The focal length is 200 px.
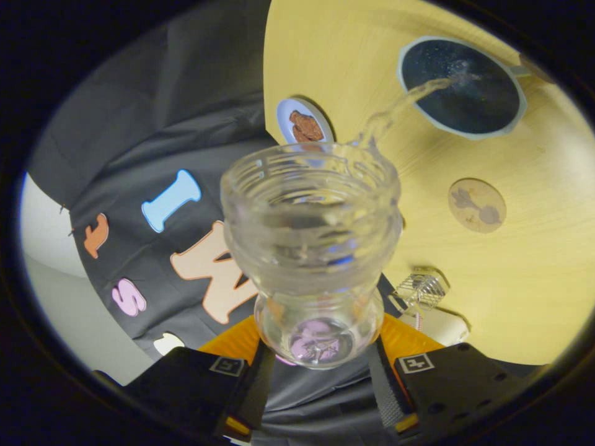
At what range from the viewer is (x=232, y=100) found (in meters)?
0.720

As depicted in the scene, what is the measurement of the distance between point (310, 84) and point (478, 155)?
304 millimetres

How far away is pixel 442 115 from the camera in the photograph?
0.266ft

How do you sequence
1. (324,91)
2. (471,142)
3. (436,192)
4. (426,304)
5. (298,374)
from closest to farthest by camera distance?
(471,142) < (436,192) < (324,91) < (426,304) < (298,374)

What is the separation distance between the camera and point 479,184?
0.527 feet

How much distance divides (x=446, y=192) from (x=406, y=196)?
8.0 centimetres

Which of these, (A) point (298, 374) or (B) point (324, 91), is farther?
(A) point (298, 374)

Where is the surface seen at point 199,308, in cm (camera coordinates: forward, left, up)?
(67.3, 40.1, -37.9)

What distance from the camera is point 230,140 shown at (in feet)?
2.424

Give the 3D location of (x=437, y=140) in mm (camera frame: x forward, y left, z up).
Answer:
(180, -161, 117)

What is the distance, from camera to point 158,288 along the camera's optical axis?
675 millimetres

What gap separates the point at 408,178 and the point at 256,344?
0.992 ft

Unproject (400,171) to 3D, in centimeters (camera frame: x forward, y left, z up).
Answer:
(27.4, -15.4, 9.2)

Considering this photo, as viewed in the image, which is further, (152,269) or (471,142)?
(152,269)

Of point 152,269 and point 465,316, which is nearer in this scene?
point 465,316

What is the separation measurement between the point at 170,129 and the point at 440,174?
41.35 inches

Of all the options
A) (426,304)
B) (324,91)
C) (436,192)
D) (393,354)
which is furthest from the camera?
(426,304)

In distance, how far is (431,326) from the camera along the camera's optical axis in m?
0.330

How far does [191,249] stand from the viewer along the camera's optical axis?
0.699 metres

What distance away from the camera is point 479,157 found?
14.0 cm

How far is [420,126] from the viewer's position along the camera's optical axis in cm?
18.8

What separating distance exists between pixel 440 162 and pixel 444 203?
0.071m

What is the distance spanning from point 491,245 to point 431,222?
0.113 m
